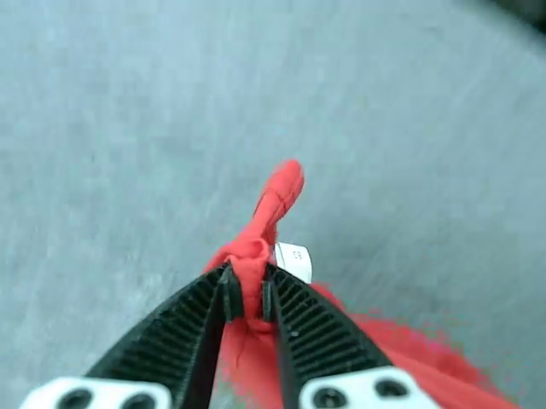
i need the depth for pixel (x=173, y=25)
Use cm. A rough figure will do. The camera is 33 centimeters from pixel (x=173, y=25).
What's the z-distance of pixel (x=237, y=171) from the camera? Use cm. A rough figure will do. Around 32 centimeters.
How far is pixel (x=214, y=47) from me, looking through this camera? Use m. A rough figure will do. Roughly 0.33 meters.
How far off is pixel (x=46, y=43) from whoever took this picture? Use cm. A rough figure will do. Depth: 31 centimeters.
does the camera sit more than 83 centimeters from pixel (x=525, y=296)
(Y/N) N
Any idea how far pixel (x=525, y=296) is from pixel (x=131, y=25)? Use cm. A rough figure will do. About 41 centimeters.
